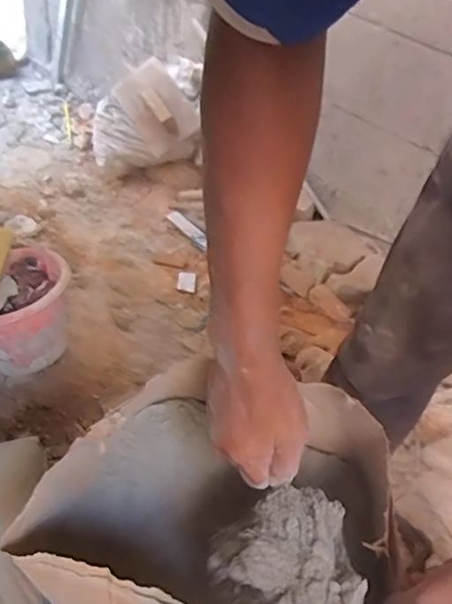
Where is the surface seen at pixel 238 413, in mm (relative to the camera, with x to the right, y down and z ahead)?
(9, 86, 430)

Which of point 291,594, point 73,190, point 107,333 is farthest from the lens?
point 73,190

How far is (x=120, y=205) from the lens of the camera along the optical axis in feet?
5.151

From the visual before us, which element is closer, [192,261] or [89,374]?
[89,374]

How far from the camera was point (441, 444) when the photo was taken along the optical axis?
1.075 m

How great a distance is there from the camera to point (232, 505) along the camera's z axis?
0.576 meters

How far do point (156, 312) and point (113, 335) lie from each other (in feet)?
0.416

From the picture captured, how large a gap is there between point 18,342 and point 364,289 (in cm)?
80.1

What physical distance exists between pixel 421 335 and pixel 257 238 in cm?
26.5

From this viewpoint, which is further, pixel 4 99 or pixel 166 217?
pixel 4 99

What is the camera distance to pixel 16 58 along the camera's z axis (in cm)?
197.6

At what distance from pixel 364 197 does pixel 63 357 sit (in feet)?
2.828

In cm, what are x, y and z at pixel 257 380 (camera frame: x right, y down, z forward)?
(2.3, 6.0, 42.8)

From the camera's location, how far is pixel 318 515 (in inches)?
16.91

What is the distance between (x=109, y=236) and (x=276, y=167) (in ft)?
3.707

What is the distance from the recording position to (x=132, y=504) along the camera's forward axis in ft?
1.803

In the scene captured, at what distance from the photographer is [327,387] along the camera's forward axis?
0.493 m

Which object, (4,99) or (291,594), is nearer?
(291,594)

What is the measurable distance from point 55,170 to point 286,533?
1.488 meters

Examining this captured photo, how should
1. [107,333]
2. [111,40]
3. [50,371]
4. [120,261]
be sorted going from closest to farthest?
[50,371]
[107,333]
[120,261]
[111,40]

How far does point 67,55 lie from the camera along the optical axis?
1.822 metres

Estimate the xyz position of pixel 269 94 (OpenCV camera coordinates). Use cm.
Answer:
(2.8, -13.7, 38.6)

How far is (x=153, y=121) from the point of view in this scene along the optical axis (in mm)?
1480
